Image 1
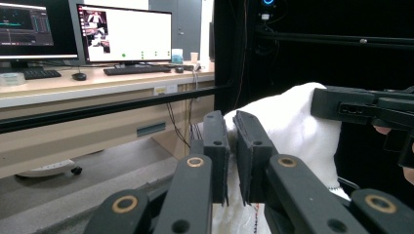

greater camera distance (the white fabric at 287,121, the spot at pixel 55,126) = the spot at pixel 55,126
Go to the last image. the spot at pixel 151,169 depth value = 164.1 centimetres
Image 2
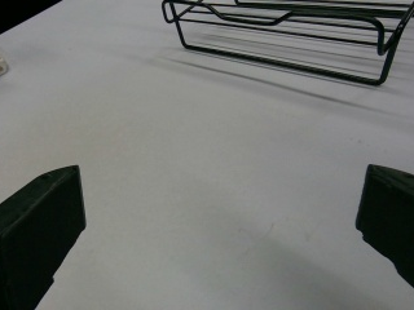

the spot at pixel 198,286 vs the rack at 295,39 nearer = the spot at pixel 198,286
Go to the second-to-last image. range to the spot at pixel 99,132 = 124.4 centimetres
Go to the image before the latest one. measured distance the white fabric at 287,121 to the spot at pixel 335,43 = 100.3 centimetres
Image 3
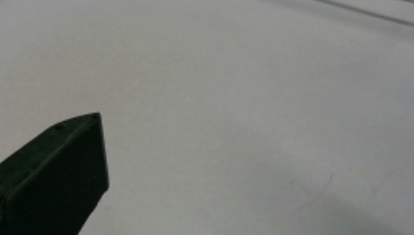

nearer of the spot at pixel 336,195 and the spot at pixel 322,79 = the spot at pixel 336,195
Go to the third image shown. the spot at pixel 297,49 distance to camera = 20.4 centimetres
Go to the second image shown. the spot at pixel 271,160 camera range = 18.5 centimetres
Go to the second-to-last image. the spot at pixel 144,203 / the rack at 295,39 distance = 21.4 centimetres
